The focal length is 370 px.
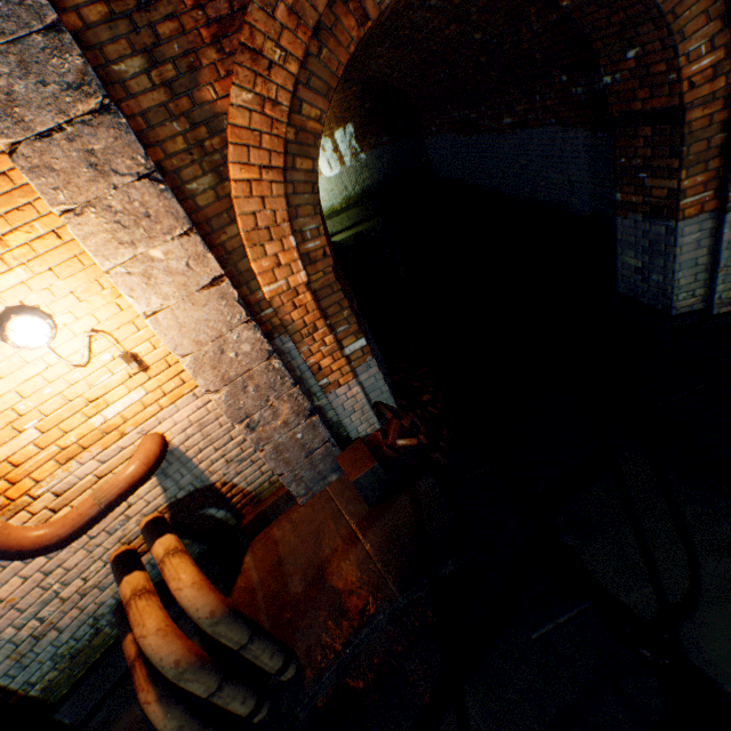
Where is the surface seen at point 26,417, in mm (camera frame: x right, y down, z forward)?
(-2401, 369, 2592)

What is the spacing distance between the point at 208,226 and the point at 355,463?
99.6 inches

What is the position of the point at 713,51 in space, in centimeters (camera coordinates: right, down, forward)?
(267, -240, 280)

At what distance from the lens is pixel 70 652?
301 cm

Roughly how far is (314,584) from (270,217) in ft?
10.9

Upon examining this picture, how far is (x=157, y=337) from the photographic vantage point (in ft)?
9.56

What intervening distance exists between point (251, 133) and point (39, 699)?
4.67 m

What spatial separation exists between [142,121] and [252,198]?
807 mm

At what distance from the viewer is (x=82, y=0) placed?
7.04 ft

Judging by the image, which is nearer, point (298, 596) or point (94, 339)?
point (94, 339)

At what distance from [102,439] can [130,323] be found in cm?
95

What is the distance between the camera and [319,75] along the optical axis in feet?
8.83

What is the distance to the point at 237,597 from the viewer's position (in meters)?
3.50

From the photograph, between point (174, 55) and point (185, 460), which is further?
point (185, 460)

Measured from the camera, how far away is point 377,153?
16.3 m

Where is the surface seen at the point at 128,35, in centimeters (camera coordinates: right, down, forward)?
(-148, -205, 228)

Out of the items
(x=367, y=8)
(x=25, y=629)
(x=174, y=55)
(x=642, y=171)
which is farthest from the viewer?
(x=642, y=171)

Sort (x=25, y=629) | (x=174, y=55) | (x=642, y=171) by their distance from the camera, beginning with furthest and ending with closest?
(x=642, y=171), (x=25, y=629), (x=174, y=55)

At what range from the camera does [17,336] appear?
2.36m

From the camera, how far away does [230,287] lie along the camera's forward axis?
2869 mm

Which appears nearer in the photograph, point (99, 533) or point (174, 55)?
point (174, 55)

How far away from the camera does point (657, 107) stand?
3246 mm

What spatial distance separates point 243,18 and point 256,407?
2829mm
